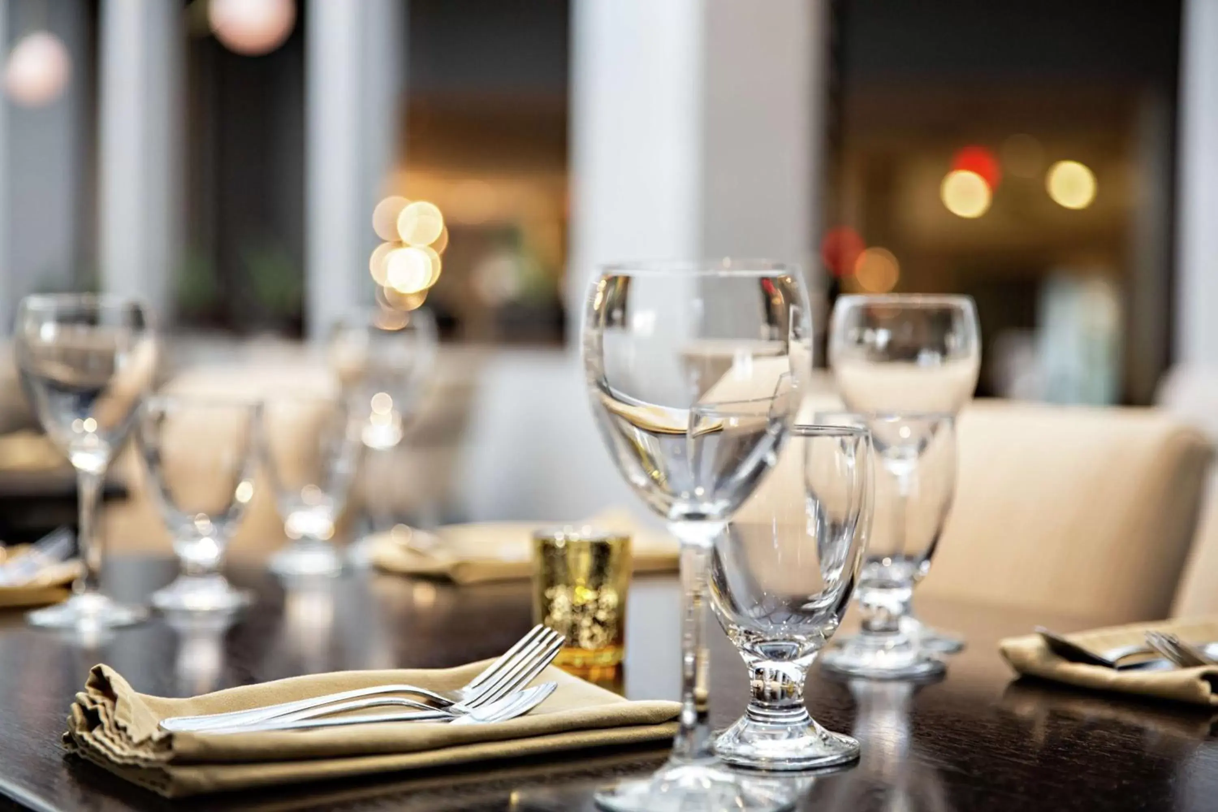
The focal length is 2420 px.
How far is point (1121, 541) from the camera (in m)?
1.493
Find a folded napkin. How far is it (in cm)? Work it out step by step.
Position in the image: (336, 749)
Endpoints: (63, 739), (677, 710)
Span in pixels = sqrt((677 - 63)^2 + (739 - 710)^2) = 615 px
Real span: about 22.6 cm
Distance from the camera = focal length * real span / span in pixels = 2420 * 22.6 / 615 = 88.9 cm
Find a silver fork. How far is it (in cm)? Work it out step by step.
Position in the image: (461, 698)
Endpoints: (165, 727), (556, 654)
Span in pixels = sqrt((556 - 165)^2 + (727 - 654)^2) = 398 px
Real span: about 15.9 cm
Distance from the camera = focal length * real span / span in pixels = 2420 * 15.9 / 398 = 96.7 cm
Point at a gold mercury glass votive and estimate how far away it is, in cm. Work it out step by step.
Position in the image: (582, 593)
Endpoints: (573, 527), (594, 671)
Span in pixels = sqrt((594 - 573)^2 + (671 - 527)^2) = 146 px
Real span: about 6.7 cm
Distance from the camera = focal length * real span / span in pixels = 2420 * 6.7 / 146 = 111.1 cm
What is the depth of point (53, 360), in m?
1.274
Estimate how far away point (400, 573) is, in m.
1.449
